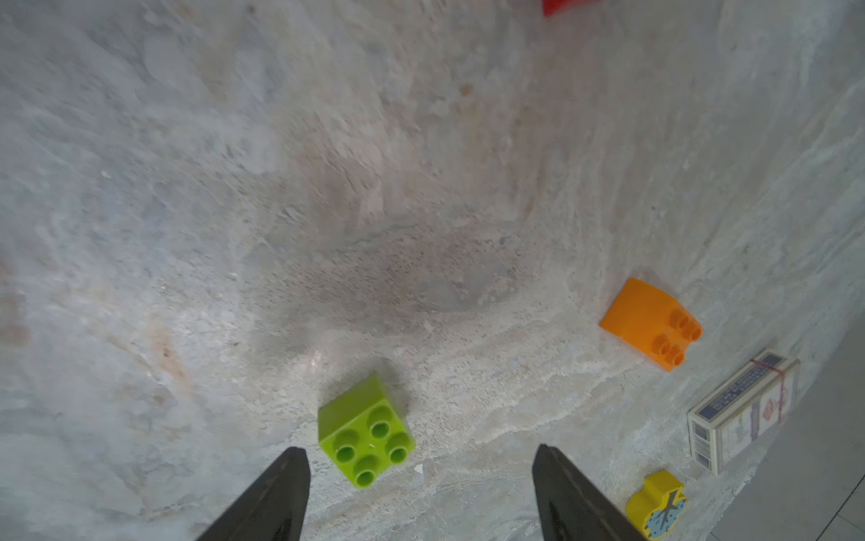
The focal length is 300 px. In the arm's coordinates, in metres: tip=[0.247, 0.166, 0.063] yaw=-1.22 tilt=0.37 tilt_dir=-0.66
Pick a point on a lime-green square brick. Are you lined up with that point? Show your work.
Lime-green square brick: pixel (365, 436)
Spot straight below the gripper: (386, 370)
Error right in the picture ≈ -0.014 m
Error up in the picture ≈ -0.017 m
Picture right, in the arm's axes = (cos(yaw), sin(yaw)) = (cos(-1.22), sin(-1.22)) = (0.344, -0.939)
Picture up, in the arm's axes = (-sin(yaw), cos(yaw)) = (0.939, 0.344)
Move = error right · picture right + error up · picture up = -0.014 · (0.344, -0.939) + (-0.017) · (0.939, 0.344) = (-0.021, 0.007) m
Target = tip + move = (0.247, 0.166) + (-0.021, 0.007) = (0.226, 0.173) m
Distance to move = √((-0.021)² + 0.007²) = 0.022 m
Lined up (within 0.02 m)? 0.022 ≥ 0.02, so no
